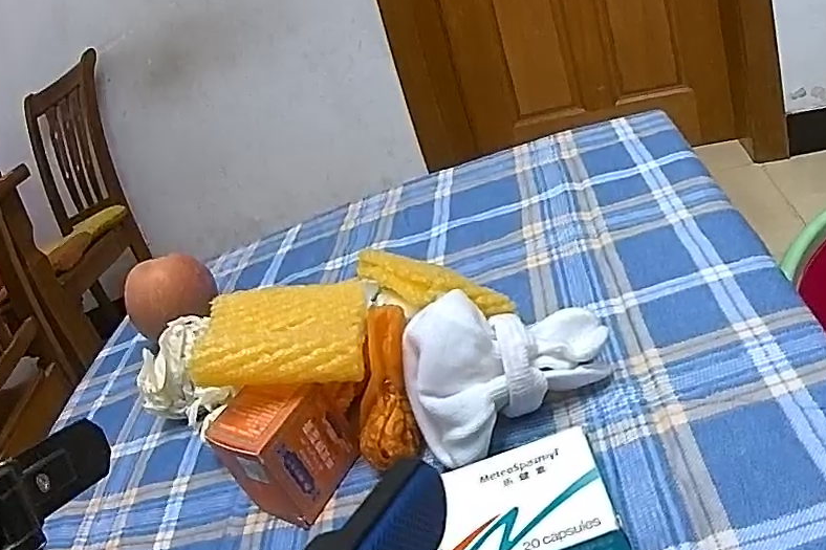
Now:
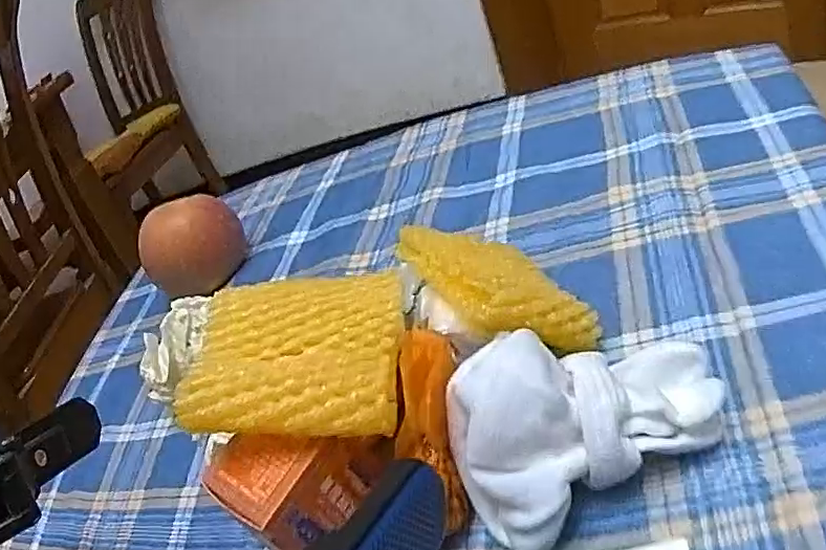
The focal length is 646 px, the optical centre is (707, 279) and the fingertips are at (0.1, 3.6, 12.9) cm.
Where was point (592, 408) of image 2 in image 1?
[509, 345]
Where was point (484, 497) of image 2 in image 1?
[430, 419]
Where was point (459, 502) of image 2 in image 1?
[412, 435]
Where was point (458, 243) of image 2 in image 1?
[406, 260]
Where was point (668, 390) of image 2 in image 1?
[567, 338]
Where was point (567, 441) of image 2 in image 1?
[491, 371]
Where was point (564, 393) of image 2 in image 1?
[489, 335]
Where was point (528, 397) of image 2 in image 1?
[462, 335]
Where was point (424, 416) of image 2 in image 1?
[385, 361]
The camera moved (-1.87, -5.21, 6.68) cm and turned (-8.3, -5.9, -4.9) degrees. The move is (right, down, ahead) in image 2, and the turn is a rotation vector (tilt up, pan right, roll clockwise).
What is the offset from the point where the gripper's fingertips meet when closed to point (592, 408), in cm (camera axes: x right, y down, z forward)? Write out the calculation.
In image 1: (509, 345)
Lens distortion: small
Corrected for the turn = (509, 345) rotated by (8.3, 5.9, 4.9) degrees = (579, 237)
Parallax in y = 237 - 408 = -171 px
Pixels from centre = 237 - 279 = -42 px
Depth = (focal length · move down - pixels from centre · move ahead) / parallax = (646 · (-5.21) - (-42) · 6.68) / (-171) = (-3365.66 - (-280.56)) / (-171) = -3085.1 / (-171) = 18.0 cm
Right of the camera = (x - centre x) · depth / focal length = (592 - 707) · 18.0 / 646 = -3.2 cm
Down from the camera = (y - centre y) · depth / focal length = (408 - 279) · 18.0 / 646 = 3.6 cm
Offset = (right, down, depth) - fingertips = (-3.2, 3.6, 18.0) - (0.1, 3.6, 12.9) = (-3.3, 0.0, 5.1) cm
Between the fingers? no
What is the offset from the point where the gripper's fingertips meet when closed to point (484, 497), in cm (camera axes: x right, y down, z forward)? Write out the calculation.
In image 1: (430, 419)
Lens distortion: significant, but it mostly cancels in the depth
Corrected for the turn = (430, 419) rotated by (8.3, 5.9, 4.9) degrees = (503, 300)
Parallax in y = 300 - 497 = -197 px
Pixels from centre = 300 - 279 = 21 px
Depth = (focal length · move down - pixels from centre · move ahead) / parallax = (646 · (-5.21) - 21 · 6.68) / (-197) = (-3365.66 - 140.28) / (-197) = -3505.94 / (-197) = 17.8 cm
Right of the camera ≈ -6.7 cm
Down from the camera ≈ 6.5 cm
Offset = (right, down, depth) - fingertips = (-6.7, 6.5, 17.8) - (0.1, 3.6, 12.9) = (-6.8, 2.9, 4.9) cm
Between the fingers? no
